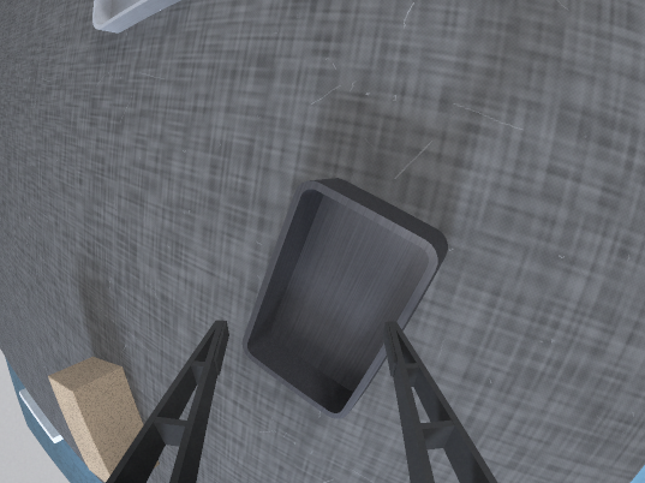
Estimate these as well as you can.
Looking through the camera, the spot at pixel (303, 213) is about 19 centimetres away.
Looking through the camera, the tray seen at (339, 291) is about 21 centimetres away.
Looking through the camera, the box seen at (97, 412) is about 32 centimetres away.
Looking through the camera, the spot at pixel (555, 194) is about 15 centimetres away.
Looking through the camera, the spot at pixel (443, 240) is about 17 centimetres away.
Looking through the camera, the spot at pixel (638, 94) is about 12 centimetres away.
